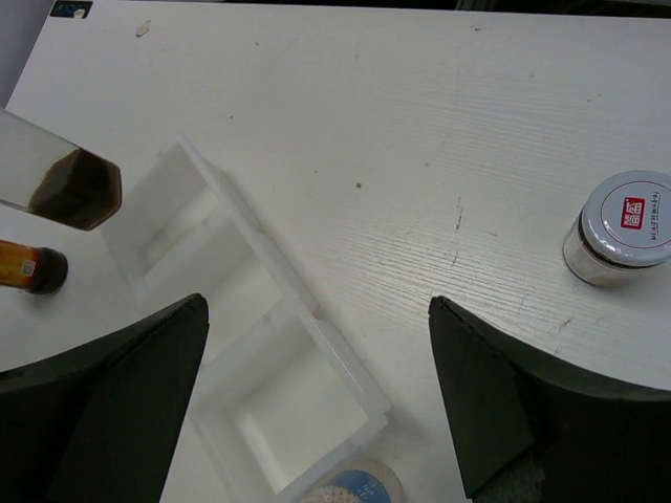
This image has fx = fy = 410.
The gap from the gripper tips to the small white-lidded jar near (619,238) is around 21.8 centimetres.
From the end effector fingertips to the white three-compartment tray near (287,403) it is 29.3 centimetres.
The side-to-side move that centers the gripper on the blue label near (360,482) is 2.5 centimetres to the right.
